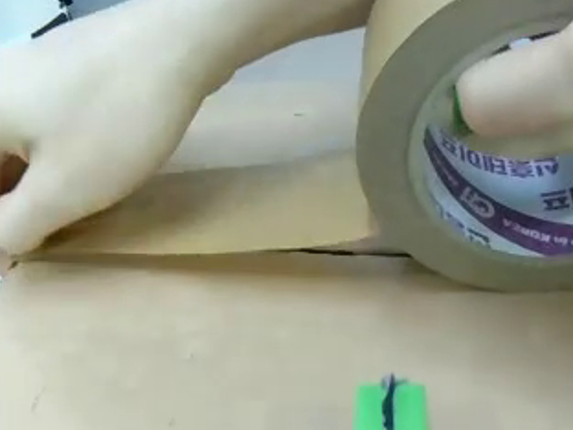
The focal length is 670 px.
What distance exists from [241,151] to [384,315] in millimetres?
121

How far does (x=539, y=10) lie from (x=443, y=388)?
0.322ft

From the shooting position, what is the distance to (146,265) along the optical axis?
9.06 inches

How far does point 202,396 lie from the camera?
0.179 m

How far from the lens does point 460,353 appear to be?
0.175 m

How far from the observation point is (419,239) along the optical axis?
187mm

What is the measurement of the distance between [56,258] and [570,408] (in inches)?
7.35

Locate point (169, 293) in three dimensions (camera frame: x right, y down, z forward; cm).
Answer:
(-3.9, 2.6, 21.6)

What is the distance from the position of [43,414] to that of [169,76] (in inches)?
4.38

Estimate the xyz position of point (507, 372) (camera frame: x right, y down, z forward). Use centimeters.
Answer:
(5.9, 4.2, 16.5)

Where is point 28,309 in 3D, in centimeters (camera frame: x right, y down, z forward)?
(-9.1, 3.2, 21.8)

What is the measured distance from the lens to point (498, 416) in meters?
0.153

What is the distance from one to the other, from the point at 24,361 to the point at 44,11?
1.740 ft

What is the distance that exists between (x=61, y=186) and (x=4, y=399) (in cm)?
7.1

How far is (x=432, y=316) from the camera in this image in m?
0.192

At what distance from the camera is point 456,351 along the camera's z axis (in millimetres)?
176

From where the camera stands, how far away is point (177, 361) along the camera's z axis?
19.2 centimetres

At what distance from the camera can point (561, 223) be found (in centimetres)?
18.6
